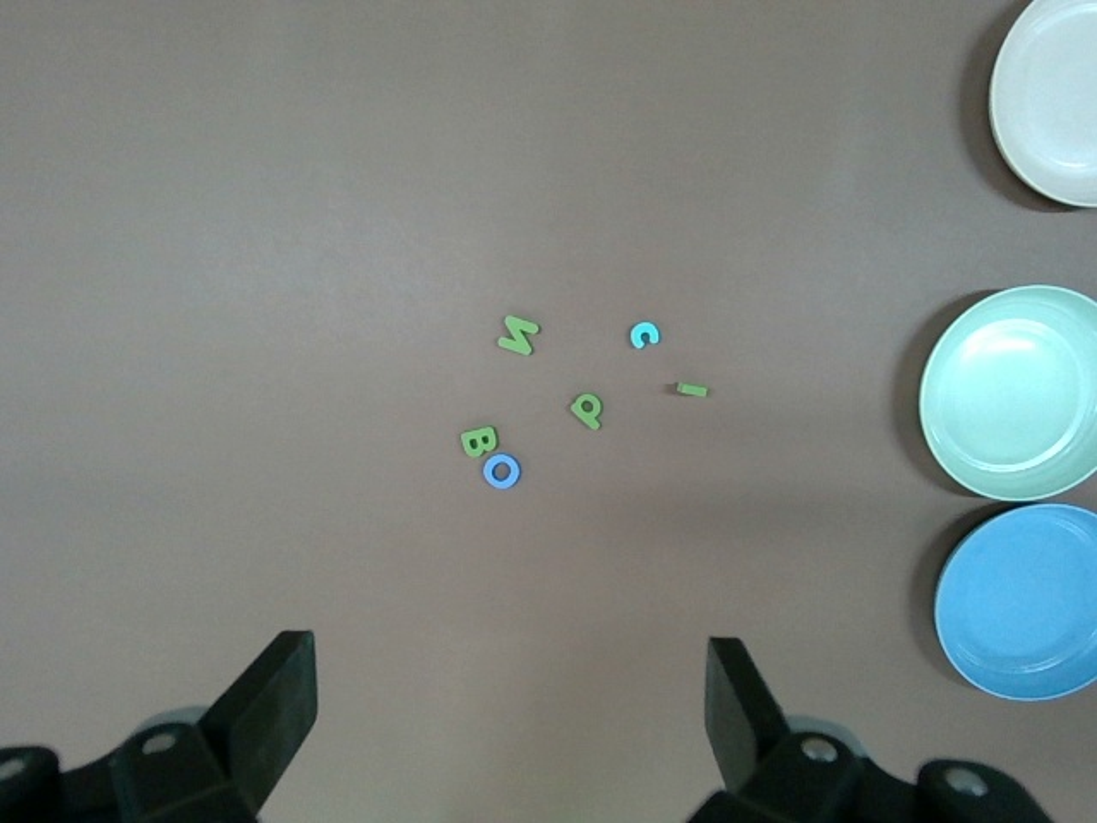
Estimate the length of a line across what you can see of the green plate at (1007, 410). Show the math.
Physical size ≈ 19.5 cm
Opposite edges: (1008, 290), (1008, 499)
Size in the image = 499 − 290 = 209 px
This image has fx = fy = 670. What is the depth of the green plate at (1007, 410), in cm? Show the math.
Depth = focal length × physical size / size in the image = 670 × 19.5 / 209 = 62.5 cm
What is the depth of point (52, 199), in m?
0.598
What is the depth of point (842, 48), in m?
0.587
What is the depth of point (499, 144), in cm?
59.5
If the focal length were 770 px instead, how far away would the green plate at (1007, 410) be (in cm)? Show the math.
Depth = focal length × physical size / size in the image = 770 × 19.5 / 209 = 71.8 cm
